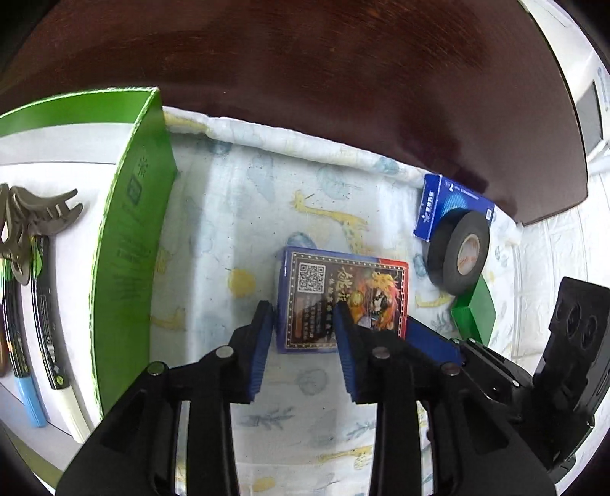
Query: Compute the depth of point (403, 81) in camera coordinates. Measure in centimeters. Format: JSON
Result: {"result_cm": 9.0}
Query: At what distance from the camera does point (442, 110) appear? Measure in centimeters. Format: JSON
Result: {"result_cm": 10.5}
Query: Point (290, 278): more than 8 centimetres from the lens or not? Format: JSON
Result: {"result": true}
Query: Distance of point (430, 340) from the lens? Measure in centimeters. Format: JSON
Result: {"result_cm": 13.2}
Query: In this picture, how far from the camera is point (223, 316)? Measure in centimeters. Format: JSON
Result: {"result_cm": 12.7}
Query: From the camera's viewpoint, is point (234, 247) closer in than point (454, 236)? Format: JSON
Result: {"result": true}
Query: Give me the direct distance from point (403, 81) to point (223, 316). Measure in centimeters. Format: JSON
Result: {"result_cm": 16.4}
